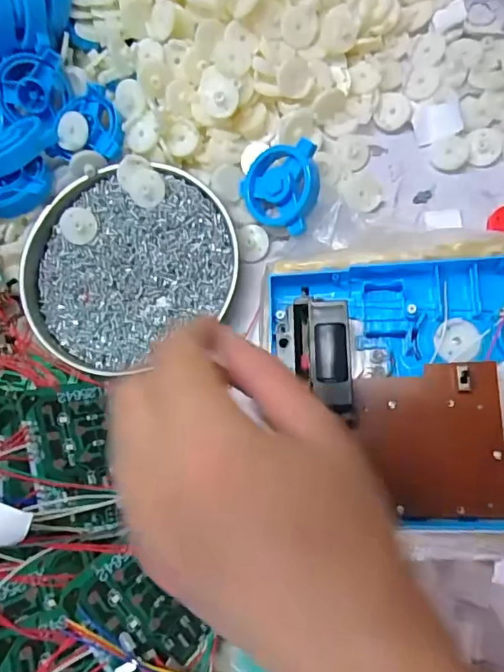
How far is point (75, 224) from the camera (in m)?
0.330
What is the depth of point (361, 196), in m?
0.323
